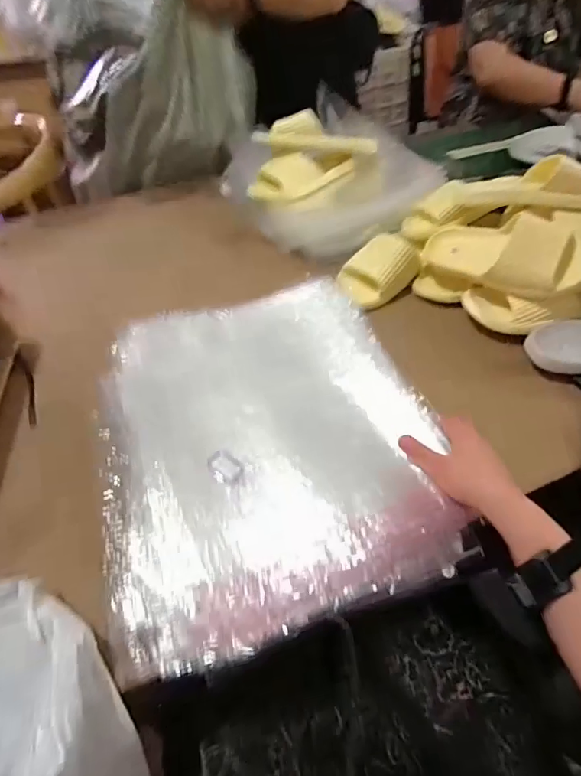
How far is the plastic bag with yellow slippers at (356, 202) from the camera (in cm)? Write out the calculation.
Endpoints: (265, 237), (379, 124)
Physical size: about 31.2 cm
Apparent size = sqrt((379 - 265)^2 + (237 - 124)^2) = 161 px
Focal length: about 470 px
Distance = focal length * physical size / apparent size = 470 * 31.2 / 161 = 91.1 cm
